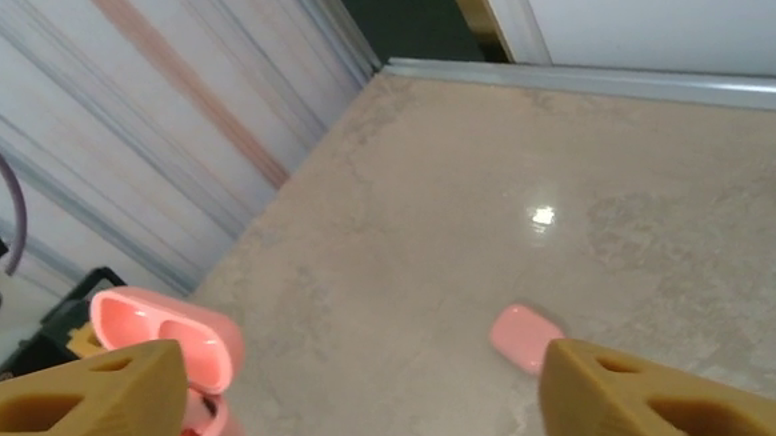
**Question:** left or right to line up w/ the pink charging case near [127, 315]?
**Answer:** Left.

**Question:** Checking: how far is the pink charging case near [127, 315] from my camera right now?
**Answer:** 0.166 m.

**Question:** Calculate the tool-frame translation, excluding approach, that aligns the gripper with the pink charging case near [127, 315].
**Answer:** 0.075 m left, 0.042 m down.

